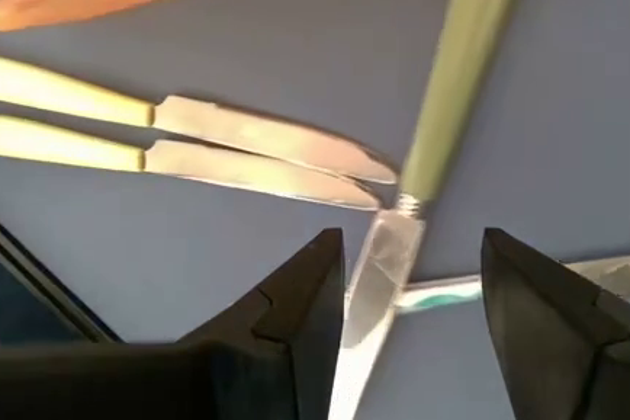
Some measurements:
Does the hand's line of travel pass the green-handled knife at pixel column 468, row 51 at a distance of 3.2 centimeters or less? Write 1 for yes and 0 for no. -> 0
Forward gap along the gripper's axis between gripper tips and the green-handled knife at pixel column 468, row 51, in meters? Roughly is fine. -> 0.07 meters
